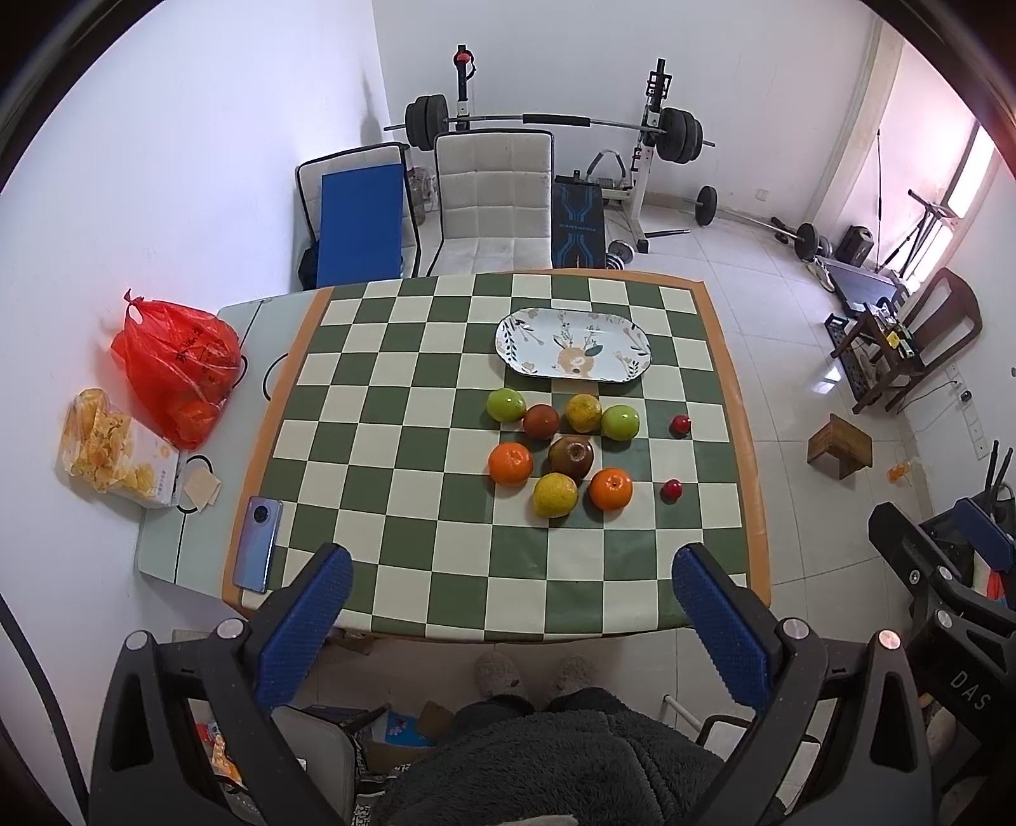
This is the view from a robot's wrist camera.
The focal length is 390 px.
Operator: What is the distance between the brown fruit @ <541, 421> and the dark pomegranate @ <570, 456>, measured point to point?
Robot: The distance of the brown fruit @ <541, 421> from the dark pomegranate @ <570, 456> is about 6.8cm.
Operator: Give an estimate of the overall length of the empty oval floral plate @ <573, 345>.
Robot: Lengthwise, the empty oval floral plate @ <573, 345> comes in at around 28.1cm.
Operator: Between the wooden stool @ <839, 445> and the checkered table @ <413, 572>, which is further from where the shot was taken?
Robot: Given the checkered table @ <413, 572> and the wooden stool @ <839, 445>, the farther one from the lens is the wooden stool.
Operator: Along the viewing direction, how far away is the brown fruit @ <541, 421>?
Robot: Relative to the camera, the brown fruit @ <541, 421> sits at a depth of 56.0cm.
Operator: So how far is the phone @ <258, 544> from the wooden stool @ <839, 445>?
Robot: The 3D distance between the phone @ <258, 544> and the wooden stool @ <839, 445> comes to 186.8cm.
